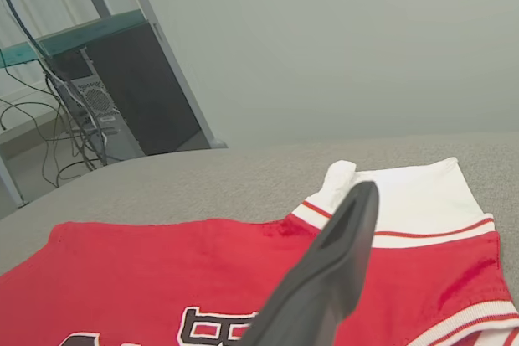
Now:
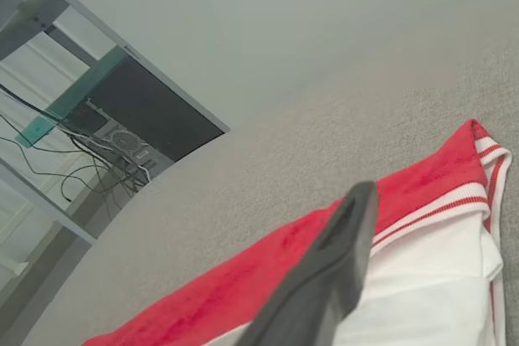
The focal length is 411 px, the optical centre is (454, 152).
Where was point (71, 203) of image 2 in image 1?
[4, 132]
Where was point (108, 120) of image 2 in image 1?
[92, 74]
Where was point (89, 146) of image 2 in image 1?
[60, 90]
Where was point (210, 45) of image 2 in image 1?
[237, 57]
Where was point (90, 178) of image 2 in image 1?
[37, 116]
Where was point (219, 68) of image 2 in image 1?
[234, 79]
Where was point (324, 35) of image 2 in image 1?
[347, 93]
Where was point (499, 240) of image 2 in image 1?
out of view
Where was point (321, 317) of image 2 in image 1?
on the gripper
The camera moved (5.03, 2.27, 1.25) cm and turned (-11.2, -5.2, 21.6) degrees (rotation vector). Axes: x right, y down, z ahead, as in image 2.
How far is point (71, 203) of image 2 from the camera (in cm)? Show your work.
Match in image 1: (4, 132)
Lens distortion: too large to triangulate
Estimated depth ≈ 159.2 cm
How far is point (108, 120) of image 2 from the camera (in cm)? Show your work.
Match in image 1: (92, 74)
Lens distortion: too large to triangulate
Estimated depth ≈ 119.3 cm
